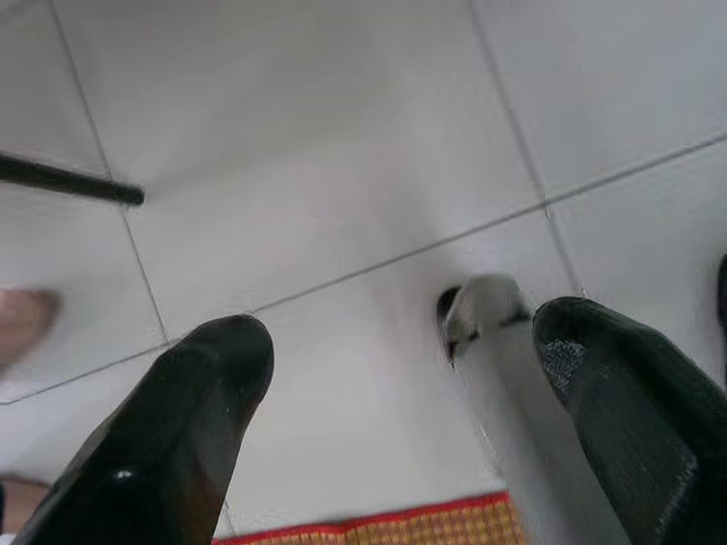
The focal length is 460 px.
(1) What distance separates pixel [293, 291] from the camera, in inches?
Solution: Its depth is about 24.4 inches.
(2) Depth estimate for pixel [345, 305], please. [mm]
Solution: Pixel [345, 305] sits about 608 millimeters away.
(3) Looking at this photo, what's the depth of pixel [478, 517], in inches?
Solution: Somewhere near 22.5 inches.
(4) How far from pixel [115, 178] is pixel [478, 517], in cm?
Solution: I'd say 68.0 centimeters.
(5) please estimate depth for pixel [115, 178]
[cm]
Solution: Close to 67.3 centimeters.
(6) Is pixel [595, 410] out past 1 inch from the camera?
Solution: Yep.
